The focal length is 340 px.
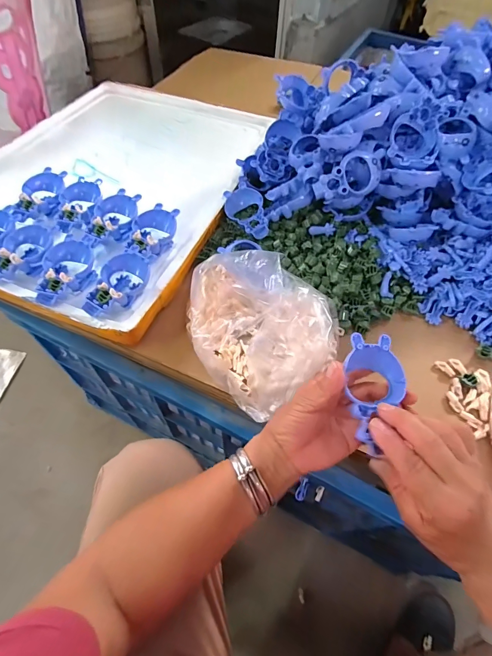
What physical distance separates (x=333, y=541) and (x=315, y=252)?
593 millimetres

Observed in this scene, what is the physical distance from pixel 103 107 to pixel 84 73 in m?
0.641

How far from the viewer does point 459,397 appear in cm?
40.7

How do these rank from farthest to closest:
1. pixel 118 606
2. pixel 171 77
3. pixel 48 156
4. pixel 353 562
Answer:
pixel 171 77 > pixel 353 562 > pixel 48 156 > pixel 118 606

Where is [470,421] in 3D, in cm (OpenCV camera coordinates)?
(25.9, 10.7, 39.2)

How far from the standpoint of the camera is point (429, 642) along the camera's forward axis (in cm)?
58.6

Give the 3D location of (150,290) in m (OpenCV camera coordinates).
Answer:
(-0.123, -0.049, 0.440)

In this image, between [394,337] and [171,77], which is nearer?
[394,337]

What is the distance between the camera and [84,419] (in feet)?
2.647

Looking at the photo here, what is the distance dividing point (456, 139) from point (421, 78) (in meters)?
0.112

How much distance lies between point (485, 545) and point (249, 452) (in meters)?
0.191

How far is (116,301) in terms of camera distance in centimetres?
42.2

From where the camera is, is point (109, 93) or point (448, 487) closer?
point (448, 487)

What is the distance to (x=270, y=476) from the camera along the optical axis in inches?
12.34

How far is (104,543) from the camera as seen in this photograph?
28.5 centimetres

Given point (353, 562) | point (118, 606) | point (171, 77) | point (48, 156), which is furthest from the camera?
point (171, 77)

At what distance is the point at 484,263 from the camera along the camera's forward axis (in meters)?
0.461

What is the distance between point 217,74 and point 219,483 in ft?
3.413

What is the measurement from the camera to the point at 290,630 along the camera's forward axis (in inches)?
24.55

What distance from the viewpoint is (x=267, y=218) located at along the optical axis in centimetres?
51.9

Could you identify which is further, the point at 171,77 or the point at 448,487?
the point at 171,77

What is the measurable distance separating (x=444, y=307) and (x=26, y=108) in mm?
928

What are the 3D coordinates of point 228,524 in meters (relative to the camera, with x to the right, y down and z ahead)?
(-0.015, 0.175, 0.303)
